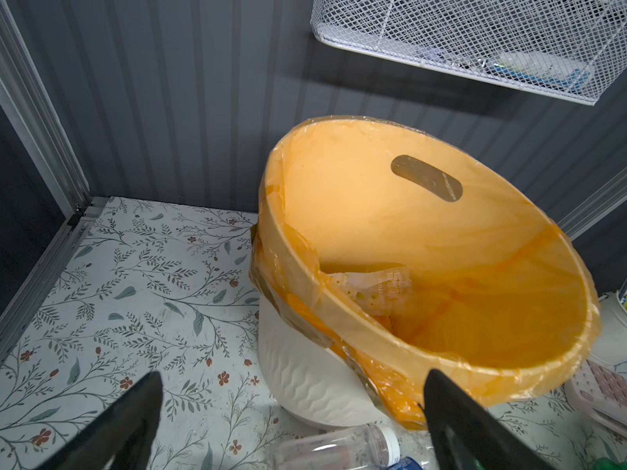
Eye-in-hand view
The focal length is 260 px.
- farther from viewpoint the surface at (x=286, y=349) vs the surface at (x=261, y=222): the surface at (x=286, y=349)
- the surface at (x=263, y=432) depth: 34 cm
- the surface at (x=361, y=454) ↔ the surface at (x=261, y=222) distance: 34 cm
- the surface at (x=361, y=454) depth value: 36 cm
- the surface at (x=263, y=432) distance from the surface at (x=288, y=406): 5 cm
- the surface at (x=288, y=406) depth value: 34 cm
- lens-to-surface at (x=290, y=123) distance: 49 cm
